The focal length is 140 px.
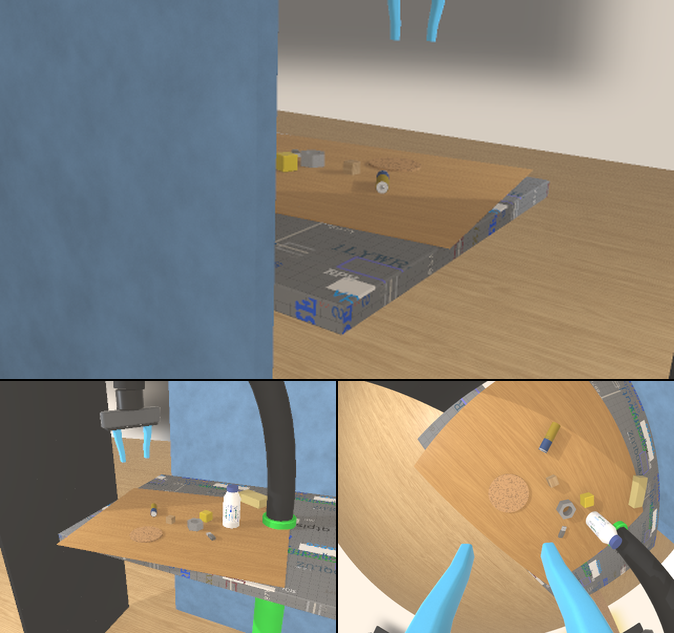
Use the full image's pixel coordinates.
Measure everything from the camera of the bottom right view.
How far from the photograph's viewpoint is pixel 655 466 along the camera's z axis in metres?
0.26

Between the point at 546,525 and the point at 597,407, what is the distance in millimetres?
317

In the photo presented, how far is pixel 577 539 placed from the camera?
355mm

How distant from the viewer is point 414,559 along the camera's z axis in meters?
1.50

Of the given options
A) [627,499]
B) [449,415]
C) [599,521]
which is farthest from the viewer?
[627,499]

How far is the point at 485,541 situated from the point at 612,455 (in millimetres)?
1282

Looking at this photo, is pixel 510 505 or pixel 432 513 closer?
pixel 510 505

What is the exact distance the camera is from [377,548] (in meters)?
1.48

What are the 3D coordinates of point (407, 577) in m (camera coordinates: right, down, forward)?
(-1.651, 1.169, 1.704)

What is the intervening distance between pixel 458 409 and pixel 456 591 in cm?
29.9

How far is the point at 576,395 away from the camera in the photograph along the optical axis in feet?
0.67

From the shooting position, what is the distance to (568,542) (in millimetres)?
356

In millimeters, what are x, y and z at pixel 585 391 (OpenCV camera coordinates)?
(178, -259, 198)

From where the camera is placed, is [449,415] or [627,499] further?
[627,499]

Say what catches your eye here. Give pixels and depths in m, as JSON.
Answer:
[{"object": "coaster", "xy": [508, 493], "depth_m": 0.294}, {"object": "bottle", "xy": [603, 529], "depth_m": 0.254}, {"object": "cube", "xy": [552, 481], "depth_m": 0.268}, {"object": "block", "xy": [587, 500], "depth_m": 0.277}, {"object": "plug", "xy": [562, 531], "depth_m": 0.331}, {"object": "nut", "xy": [569, 510], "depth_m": 0.306}]

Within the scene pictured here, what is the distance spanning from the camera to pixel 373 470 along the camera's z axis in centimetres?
101.1

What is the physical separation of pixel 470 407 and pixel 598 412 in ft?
0.92

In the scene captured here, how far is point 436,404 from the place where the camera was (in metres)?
0.49
